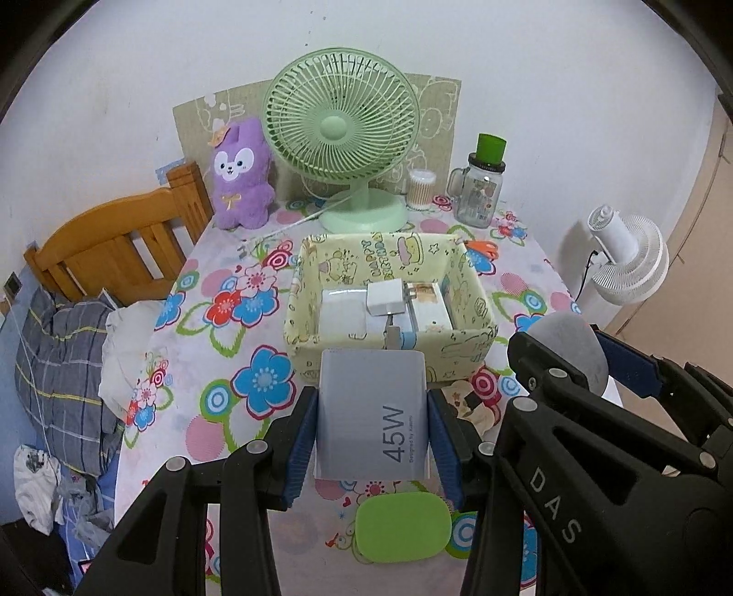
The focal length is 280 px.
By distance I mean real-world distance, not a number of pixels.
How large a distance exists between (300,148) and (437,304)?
283 millimetres

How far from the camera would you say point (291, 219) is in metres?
0.531

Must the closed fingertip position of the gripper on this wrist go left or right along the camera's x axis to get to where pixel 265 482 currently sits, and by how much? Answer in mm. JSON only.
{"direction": "left", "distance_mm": 28}

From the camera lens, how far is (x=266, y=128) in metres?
0.315

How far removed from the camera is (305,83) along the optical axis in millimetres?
245

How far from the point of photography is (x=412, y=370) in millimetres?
118

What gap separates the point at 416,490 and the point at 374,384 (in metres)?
0.198

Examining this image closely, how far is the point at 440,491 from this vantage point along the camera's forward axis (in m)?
0.242

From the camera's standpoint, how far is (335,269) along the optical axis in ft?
1.190

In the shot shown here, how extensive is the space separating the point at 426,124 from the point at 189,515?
2.124ft

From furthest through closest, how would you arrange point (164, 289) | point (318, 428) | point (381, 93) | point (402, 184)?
point (164, 289), point (402, 184), point (381, 93), point (318, 428)

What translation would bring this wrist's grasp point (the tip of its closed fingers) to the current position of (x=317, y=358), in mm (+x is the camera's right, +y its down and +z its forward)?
(-48, 0, 122)

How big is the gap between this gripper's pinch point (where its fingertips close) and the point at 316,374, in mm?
161

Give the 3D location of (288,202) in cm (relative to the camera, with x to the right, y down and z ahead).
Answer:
(-18.5, -26.7, 57.9)

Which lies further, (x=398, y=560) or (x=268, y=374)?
(x=268, y=374)

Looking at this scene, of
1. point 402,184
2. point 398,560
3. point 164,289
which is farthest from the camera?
point 164,289

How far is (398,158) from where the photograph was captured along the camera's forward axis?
35.7 centimetres

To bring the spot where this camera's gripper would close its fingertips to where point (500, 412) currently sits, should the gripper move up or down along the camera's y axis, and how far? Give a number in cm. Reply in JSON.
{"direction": "down", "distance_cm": 7.2}

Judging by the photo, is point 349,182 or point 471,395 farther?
point 349,182

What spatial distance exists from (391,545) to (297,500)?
10.3 centimetres

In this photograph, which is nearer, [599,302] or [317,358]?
[317,358]

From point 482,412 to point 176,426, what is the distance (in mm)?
367

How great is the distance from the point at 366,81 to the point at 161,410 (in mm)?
484

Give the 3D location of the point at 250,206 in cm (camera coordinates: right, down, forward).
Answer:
(-23.2, -22.2, 47.8)

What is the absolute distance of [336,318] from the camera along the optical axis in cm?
36.4

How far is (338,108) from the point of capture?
0.893ft

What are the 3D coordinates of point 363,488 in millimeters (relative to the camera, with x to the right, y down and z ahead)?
(-7, 167, 246)
